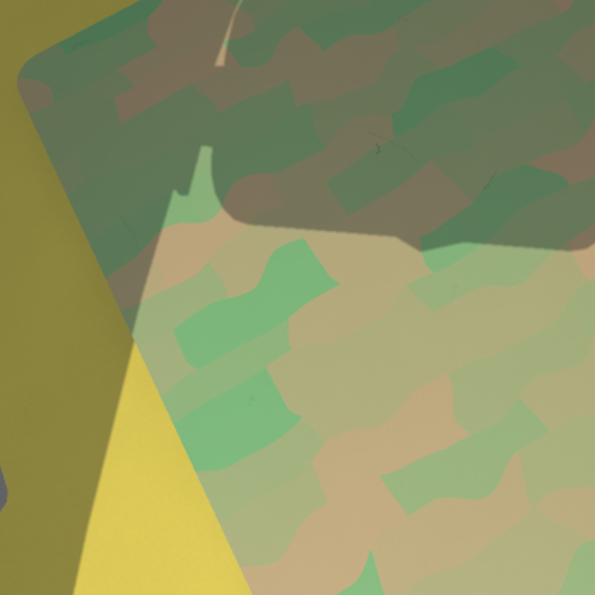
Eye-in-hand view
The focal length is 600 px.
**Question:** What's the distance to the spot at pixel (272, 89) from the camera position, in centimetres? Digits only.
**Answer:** 17.1

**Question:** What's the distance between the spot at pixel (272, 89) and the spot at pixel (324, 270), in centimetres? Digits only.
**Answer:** 5.8

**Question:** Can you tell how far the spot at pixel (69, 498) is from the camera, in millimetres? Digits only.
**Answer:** 157

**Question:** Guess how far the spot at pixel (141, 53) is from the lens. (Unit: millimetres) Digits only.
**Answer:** 182

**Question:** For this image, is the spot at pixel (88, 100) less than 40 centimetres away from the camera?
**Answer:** yes

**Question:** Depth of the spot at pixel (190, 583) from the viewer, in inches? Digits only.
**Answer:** 5.8

